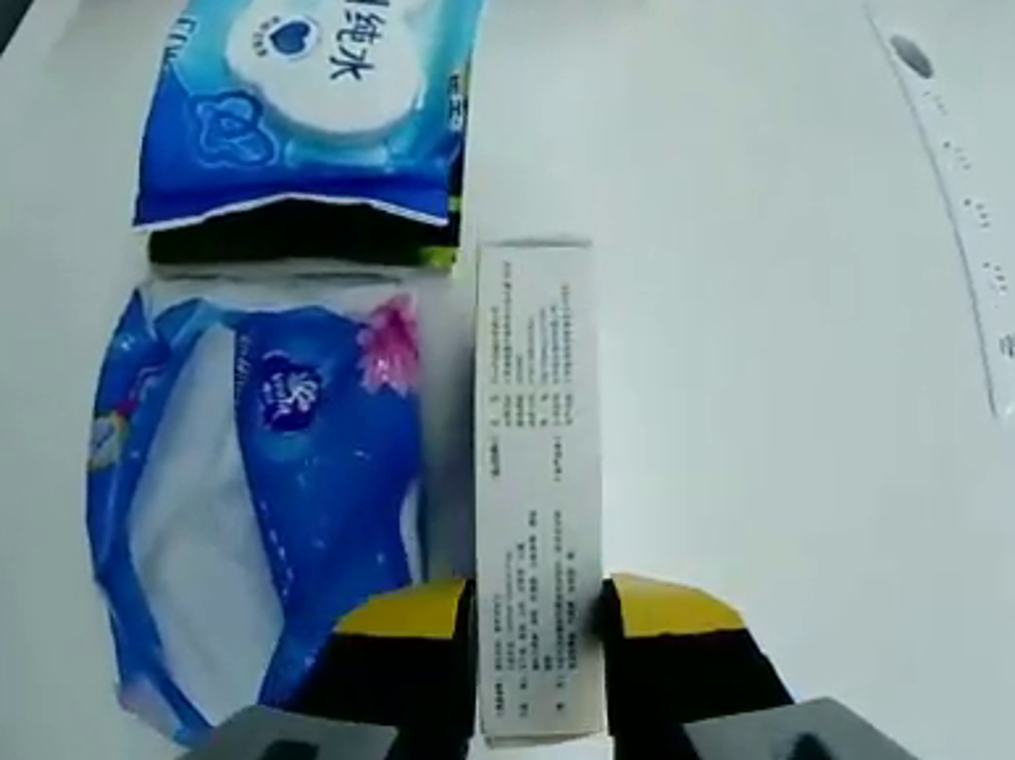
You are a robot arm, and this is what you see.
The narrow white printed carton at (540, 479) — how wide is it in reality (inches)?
1.1
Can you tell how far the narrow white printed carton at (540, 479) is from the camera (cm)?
11.9
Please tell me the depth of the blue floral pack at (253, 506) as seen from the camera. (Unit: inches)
4.2
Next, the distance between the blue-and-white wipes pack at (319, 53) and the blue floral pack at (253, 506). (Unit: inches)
5.6
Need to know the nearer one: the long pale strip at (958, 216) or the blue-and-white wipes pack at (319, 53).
blue-and-white wipes pack
